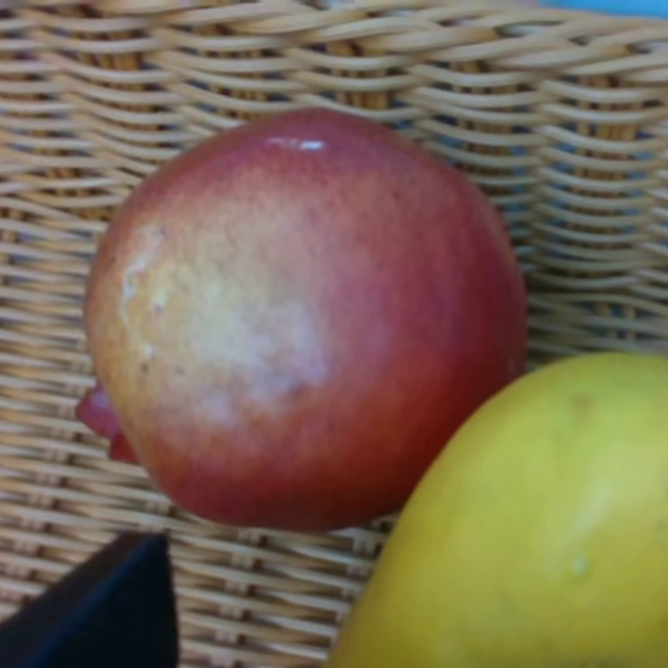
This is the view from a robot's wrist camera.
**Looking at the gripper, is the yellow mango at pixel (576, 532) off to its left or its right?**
right

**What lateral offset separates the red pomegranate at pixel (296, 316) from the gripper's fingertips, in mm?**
left 25 millimetres

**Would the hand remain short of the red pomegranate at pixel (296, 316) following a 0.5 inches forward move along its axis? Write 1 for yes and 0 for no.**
1

